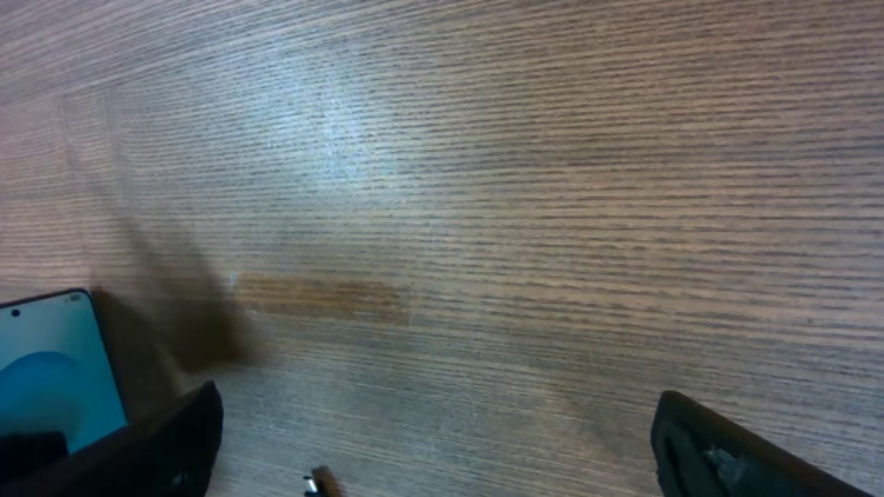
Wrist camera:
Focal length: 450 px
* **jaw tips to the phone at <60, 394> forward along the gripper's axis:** 9 centimetres.
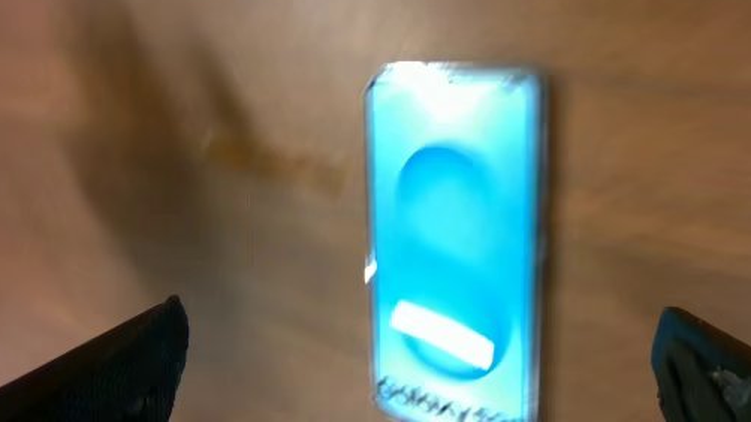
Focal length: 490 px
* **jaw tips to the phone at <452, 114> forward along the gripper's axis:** 9 centimetres.
